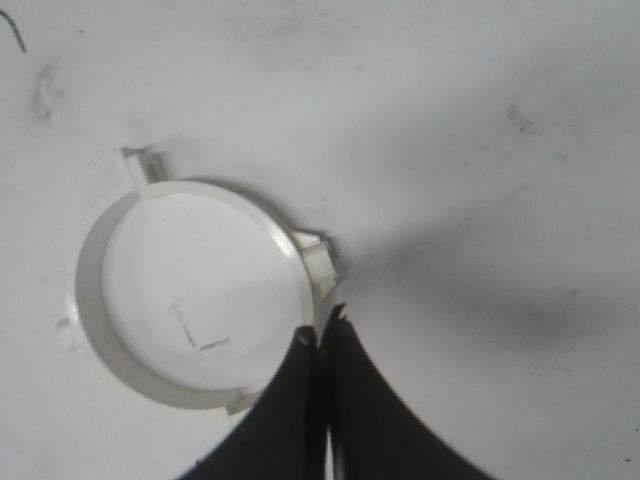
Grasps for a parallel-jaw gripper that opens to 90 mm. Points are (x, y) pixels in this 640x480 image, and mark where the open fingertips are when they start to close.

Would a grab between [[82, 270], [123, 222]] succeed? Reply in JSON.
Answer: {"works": false, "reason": "too_narrow"}

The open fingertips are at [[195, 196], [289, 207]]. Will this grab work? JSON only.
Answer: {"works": false, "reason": "finger_hits_object"}

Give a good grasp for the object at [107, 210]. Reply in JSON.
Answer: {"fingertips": [[73, 230], [132, 262]]}

